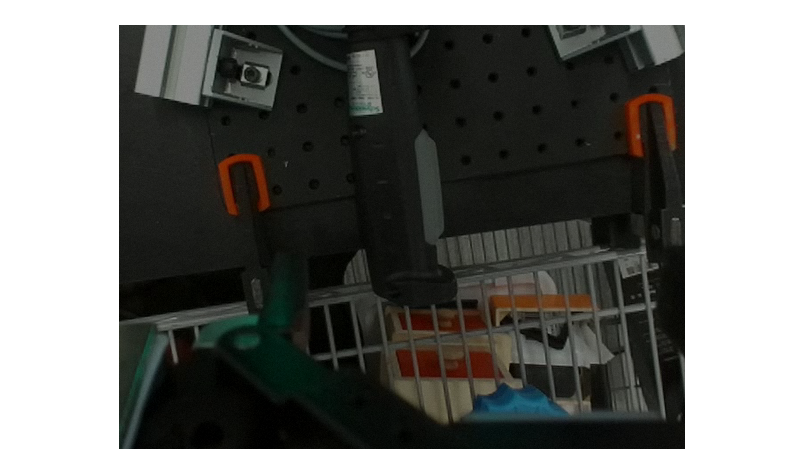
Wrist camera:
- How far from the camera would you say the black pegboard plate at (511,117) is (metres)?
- Depth: 0.437 m.
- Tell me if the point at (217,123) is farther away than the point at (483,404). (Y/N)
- N
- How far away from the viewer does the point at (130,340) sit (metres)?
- Approximately 0.114 m.
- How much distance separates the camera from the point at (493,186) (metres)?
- Depth: 0.451 m.
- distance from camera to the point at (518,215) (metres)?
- Estimated at 0.457 m.
